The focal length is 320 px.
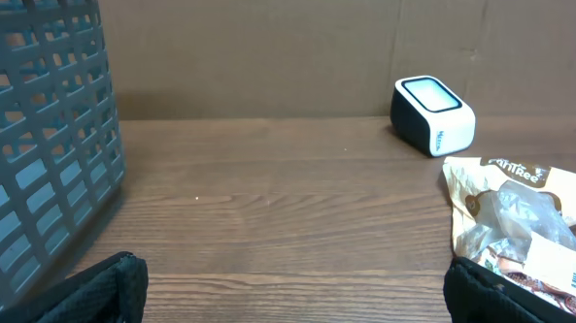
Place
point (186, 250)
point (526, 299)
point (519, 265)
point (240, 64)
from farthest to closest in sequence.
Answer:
1. point (240, 64)
2. point (186, 250)
3. point (519, 265)
4. point (526, 299)

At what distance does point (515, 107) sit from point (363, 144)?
33.6 cm

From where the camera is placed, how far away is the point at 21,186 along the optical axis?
0.760 ft

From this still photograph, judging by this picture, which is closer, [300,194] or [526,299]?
[526,299]

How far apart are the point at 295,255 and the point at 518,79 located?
54.8cm

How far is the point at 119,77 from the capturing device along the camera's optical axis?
2.036 feet

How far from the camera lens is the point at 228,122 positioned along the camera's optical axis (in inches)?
23.86

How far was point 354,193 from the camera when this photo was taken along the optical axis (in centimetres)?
40.6

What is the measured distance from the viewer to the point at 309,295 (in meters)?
0.28

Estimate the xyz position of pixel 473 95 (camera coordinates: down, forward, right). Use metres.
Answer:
(-0.126, 0.592, 0.355)

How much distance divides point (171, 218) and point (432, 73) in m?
0.51

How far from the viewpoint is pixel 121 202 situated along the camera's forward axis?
15.79 inches

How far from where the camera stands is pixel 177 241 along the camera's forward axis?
341 mm

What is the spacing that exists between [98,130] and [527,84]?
0.70m

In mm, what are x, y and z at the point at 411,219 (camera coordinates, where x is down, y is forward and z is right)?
(67, 359, 141)

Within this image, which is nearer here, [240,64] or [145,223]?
[145,223]

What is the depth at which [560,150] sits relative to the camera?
1.569 feet

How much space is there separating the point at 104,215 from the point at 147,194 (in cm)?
5.7

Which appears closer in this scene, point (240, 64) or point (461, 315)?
point (461, 315)

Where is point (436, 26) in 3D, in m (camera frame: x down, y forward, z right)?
(-0.232, 0.534, 0.256)

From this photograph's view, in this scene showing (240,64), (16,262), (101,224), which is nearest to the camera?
(16,262)

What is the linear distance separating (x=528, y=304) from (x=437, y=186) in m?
0.38

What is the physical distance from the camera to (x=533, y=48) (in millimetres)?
543
